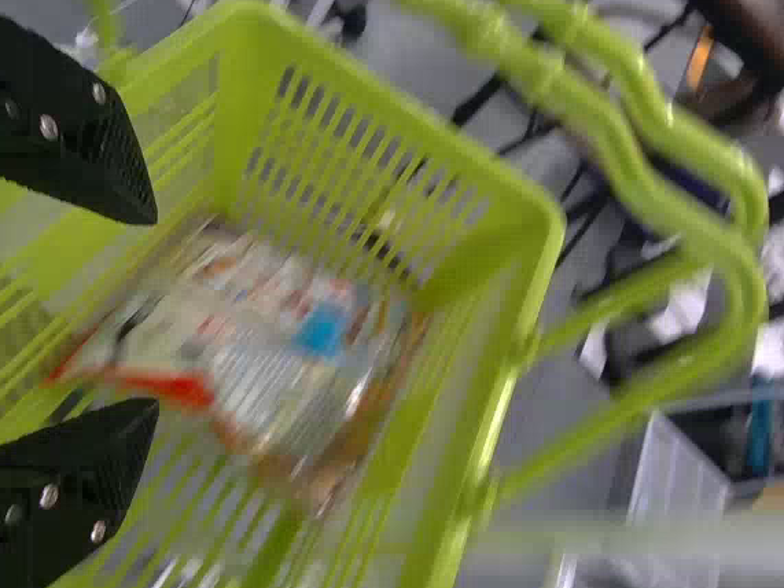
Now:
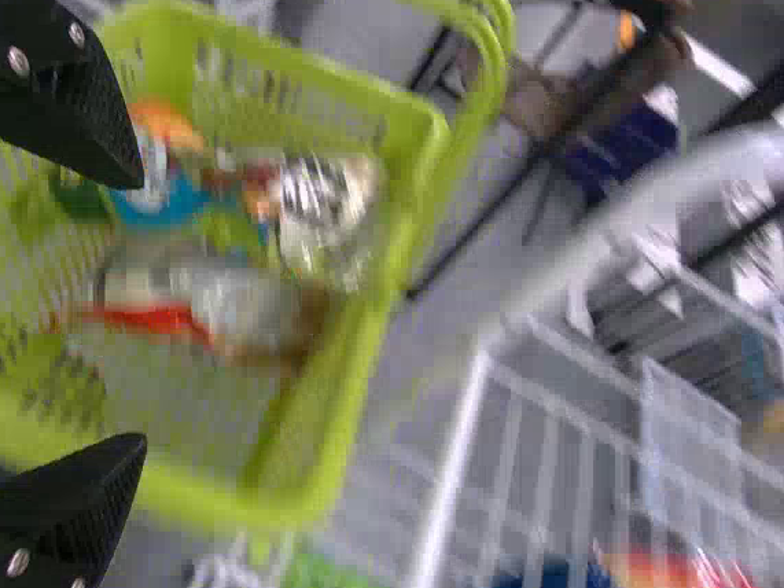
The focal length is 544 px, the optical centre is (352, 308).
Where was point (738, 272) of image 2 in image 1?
[759, 336]
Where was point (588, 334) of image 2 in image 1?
[597, 374]
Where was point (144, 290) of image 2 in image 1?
[162, 363]
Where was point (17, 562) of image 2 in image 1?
on the gripper
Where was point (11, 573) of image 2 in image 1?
on the gripper
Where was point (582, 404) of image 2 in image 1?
hidden
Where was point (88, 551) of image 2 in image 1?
on the gripper
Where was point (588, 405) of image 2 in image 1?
hidden
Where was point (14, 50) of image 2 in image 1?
on the gripper
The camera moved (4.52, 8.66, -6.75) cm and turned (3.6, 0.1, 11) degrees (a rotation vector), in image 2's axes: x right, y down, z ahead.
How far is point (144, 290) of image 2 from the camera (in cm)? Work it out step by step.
Same point in image 1: (162, 363)
Lens distortion: small
Corrected for the turn = (162, 363) rotated by (-3.6, -0.1, -11) degrees = (176, 434)
Parallax in y = 434 - 290 = 144 px
Pixels from centre = 434 - 308 = 126 px
Depth = (focal length · move down - pixels from centre · move ahead) / parallax = (544 · 8.66 - 126 · (-6.75)) / 144 = (4711.04 - (-850.5)) / 144 = 5561.54 / 144 = 38.6 cm
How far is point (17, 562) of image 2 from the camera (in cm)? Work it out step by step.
Same point in image 1: it moves with the camera, so can't triangulate
Depth ≈ 10.3 cm
